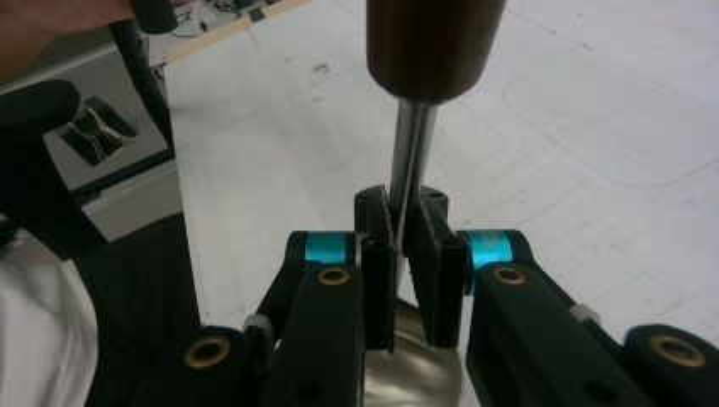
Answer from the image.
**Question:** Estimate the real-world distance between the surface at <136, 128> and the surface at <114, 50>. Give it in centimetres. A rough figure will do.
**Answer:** 112

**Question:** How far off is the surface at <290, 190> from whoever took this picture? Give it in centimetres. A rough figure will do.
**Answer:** 29

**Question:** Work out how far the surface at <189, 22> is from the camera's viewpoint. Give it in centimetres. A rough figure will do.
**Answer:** 196

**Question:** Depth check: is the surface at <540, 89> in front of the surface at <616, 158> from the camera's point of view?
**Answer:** no

